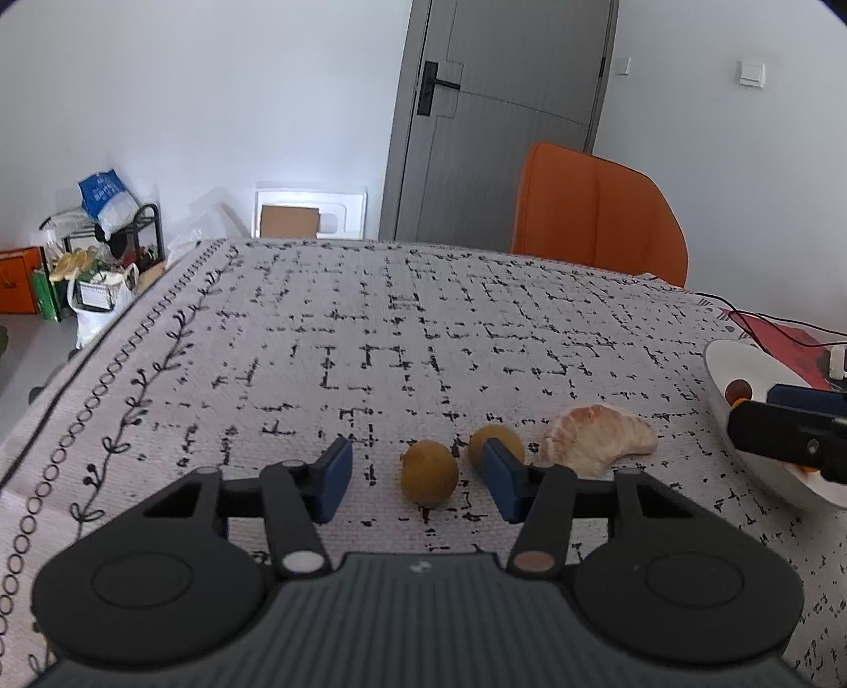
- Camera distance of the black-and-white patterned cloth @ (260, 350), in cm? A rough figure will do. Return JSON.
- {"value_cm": 23}
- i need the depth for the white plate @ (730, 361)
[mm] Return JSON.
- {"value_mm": 265}
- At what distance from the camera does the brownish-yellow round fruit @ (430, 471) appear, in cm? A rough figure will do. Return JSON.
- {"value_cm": 15}
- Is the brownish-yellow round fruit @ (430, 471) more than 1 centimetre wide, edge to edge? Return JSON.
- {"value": true}
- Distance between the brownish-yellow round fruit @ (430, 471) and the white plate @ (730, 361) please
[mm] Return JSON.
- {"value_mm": 291}
